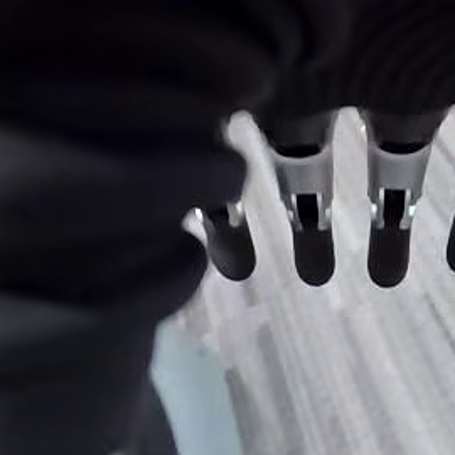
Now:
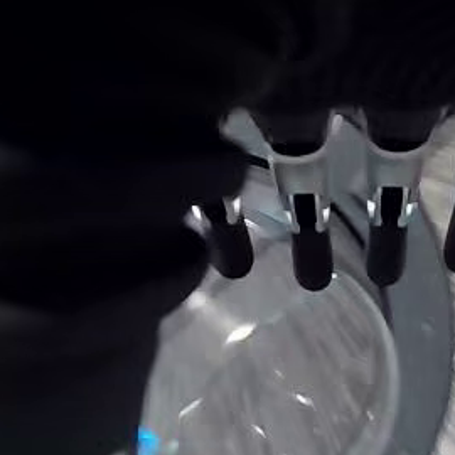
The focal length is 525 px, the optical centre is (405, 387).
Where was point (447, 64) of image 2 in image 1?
on the gripper
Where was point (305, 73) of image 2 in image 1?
on the gripper
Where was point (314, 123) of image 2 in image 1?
on the gripper
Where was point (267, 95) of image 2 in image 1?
on the gripper
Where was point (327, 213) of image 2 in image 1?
on the gripper
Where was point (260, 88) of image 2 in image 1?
on the gripper
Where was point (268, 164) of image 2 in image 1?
on the gripper
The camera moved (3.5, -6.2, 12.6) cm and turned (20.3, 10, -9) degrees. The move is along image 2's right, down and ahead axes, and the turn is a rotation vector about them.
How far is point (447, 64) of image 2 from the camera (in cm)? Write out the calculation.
In image 1: it moves with the camera, so can't triangulate
Estimated depth ≈ 6.8 cm
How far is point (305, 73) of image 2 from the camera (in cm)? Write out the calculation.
In image 1: it moves with the camera, so can't triangulate
Estimated depth ≈ 7.5 cm
